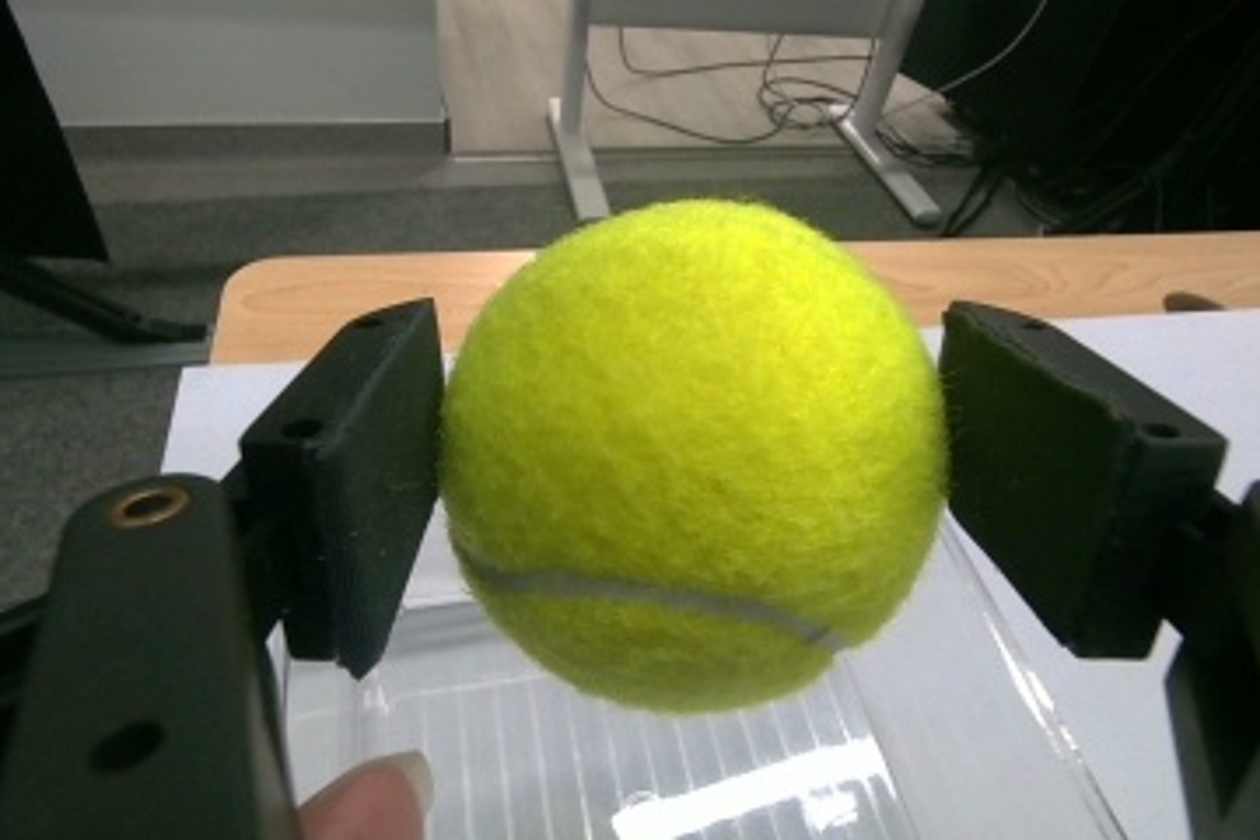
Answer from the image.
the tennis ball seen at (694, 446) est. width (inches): 2
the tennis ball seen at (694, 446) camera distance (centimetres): 7
